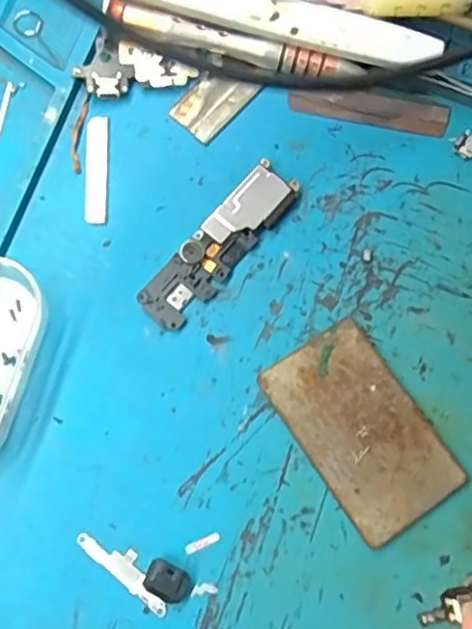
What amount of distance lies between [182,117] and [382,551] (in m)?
0.155

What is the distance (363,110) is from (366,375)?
9.5 centimetres

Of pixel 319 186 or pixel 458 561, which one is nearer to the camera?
pixel 458 561

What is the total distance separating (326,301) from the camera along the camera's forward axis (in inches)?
7.89

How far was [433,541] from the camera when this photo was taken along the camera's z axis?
0.183 metres

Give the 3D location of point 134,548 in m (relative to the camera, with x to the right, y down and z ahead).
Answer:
(-0.029, 0.068, 0.178)

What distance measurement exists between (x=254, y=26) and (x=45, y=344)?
0.128m

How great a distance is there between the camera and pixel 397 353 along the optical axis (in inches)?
7.76

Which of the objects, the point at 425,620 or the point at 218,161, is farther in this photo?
the point at 218,161

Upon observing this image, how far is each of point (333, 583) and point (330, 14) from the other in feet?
0.601

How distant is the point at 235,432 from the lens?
0.618ft

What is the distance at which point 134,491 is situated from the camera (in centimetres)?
18.3

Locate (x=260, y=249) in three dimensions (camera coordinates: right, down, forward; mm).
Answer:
(8, -22, 203)

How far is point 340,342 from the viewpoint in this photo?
19.4 centimetres

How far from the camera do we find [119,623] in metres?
0.173

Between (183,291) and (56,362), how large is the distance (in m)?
0.046

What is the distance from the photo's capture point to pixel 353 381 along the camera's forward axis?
7.56 inches

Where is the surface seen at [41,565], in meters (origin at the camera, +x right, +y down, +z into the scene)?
(-0.055, 0.072, 0.176)

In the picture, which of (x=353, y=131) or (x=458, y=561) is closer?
(x=458, y=561)

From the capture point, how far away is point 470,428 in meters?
0.192

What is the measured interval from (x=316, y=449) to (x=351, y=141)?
10.7 cm
